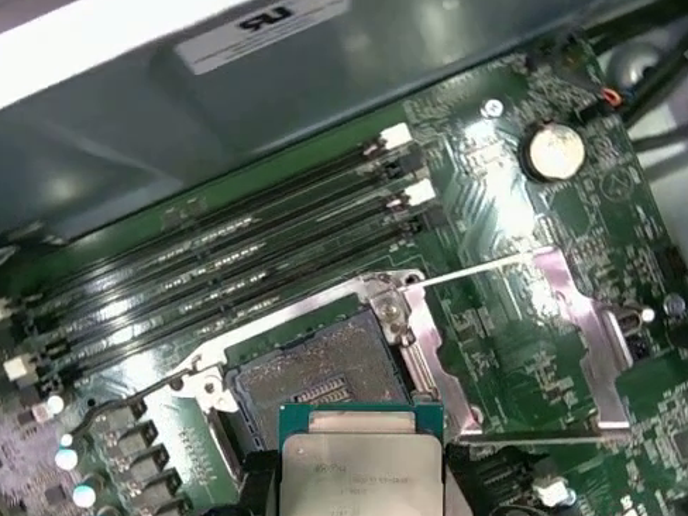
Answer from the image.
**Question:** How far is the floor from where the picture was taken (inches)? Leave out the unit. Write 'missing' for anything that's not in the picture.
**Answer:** missing

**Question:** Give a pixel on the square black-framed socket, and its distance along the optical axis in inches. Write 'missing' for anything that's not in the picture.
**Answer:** <309, 381>, 8.0 inches

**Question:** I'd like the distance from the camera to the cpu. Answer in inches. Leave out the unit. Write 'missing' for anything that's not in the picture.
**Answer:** 5.9

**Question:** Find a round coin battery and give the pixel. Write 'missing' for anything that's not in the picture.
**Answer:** <554, 148>

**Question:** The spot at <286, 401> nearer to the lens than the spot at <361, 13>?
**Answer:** No

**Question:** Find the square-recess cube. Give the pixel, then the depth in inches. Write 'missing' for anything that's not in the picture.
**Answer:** missing

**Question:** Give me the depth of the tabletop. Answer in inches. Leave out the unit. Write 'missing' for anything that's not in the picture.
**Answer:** missing

